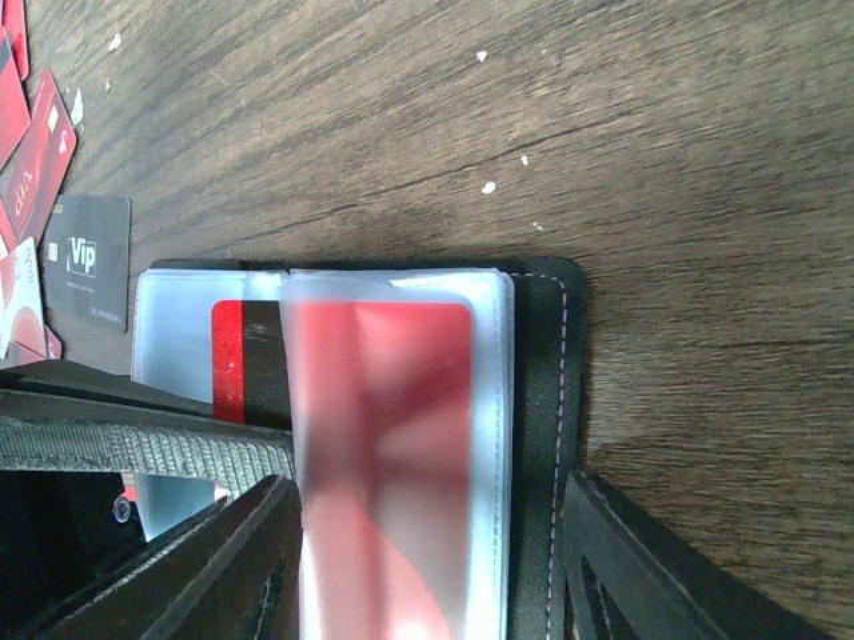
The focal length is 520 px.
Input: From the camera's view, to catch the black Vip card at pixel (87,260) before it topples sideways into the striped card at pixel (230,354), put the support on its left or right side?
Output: right
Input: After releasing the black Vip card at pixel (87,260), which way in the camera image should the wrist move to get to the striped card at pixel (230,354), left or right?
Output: right
